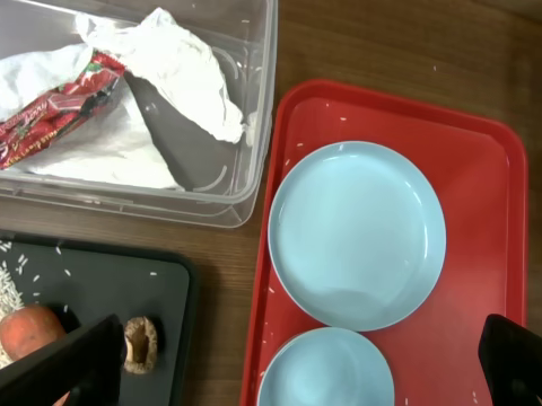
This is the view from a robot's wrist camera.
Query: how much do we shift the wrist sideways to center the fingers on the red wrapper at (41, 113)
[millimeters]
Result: 205 millimeters left
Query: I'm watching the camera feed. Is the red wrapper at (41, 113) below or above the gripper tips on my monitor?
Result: above
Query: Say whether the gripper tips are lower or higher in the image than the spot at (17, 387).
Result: higher
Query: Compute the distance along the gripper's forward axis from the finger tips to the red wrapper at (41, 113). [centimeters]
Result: 21.3 centimeters
